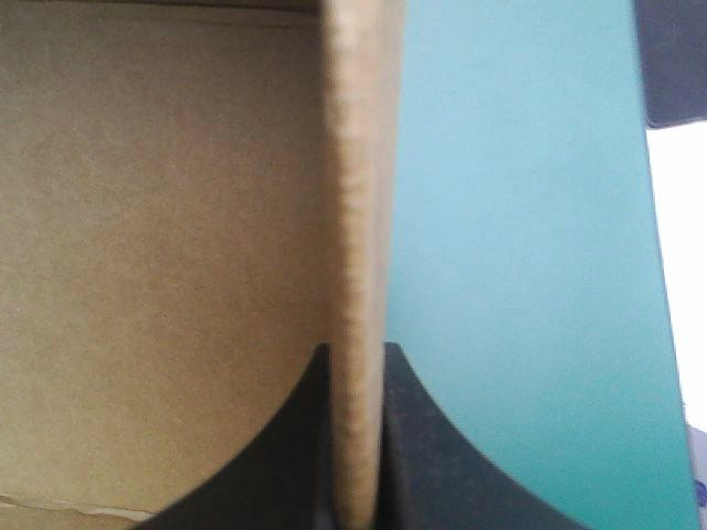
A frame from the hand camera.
**Compute the depth of the point at (609,86) in camera coordinates. [mm] Say it as you would aloud.**
two hundred ninety-four millimetres

**Judging by depth only, is the point at (661,504) nearer to the viewer than the point at (330,411)?**
no

**the depth at the point at (555,427) in mm? Say it as you would aloud.**
two hundred eighty-six millimetres

**Distance of the point at (418,463) from the lens in mm? Say it as you would aloud.**
seventy-five millimetres

**Say the depth of the point at (599,230). [mm] Say it as you would aloud.**
two hundred ninety-one millimetres

**Tell me the distance from the camera to the point at (466,331). [mm] Say it as you would aloud.**
two hundred eighty-four millimetres

**How far is it from the point at (599,230) over to the point at (609,86) in mm? Say it as you would aloud.**
seventy-seven millimetres

**What is the direct line distance between the point at (661,504) and the point at (555,427) in mm? Say it as you would aloud.**
seventy-one millimetres

